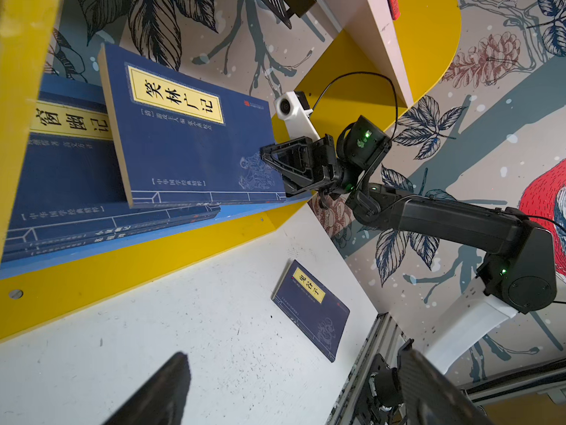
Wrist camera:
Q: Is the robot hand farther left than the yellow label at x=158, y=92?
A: No
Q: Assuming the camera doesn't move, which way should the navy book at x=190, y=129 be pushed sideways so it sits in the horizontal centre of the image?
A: Right
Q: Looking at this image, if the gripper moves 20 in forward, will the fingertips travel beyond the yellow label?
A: Yes
